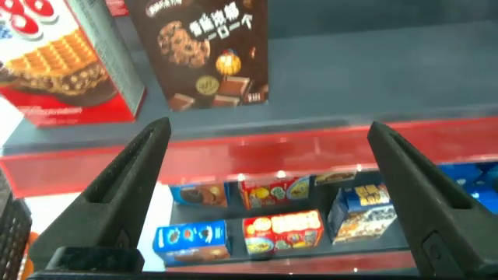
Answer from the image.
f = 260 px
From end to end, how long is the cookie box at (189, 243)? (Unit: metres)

Best guess, 0.127 metres.

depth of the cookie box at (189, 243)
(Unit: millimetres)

It's roughly 429 millimetres from the lens.

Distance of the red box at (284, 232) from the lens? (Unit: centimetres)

The camera is 43.7 centimetres from the red box at (284, 232).

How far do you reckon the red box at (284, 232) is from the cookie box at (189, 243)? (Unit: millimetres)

Just about 163 millimetres.

